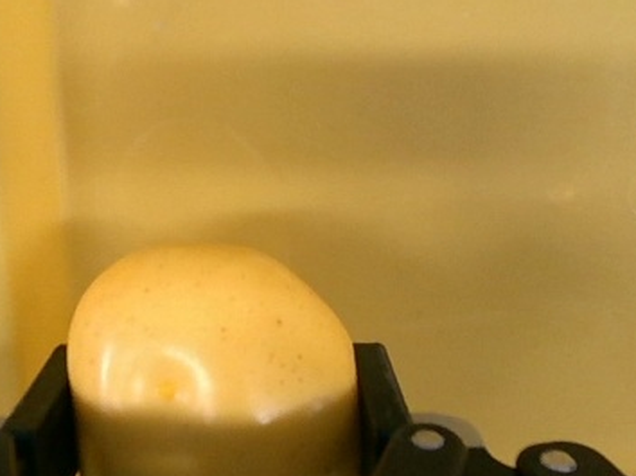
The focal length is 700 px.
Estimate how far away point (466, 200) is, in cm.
20.3
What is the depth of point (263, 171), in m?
0.192
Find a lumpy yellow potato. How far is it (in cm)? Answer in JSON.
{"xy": [214, 374], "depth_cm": 12.2}
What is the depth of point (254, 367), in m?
0.124
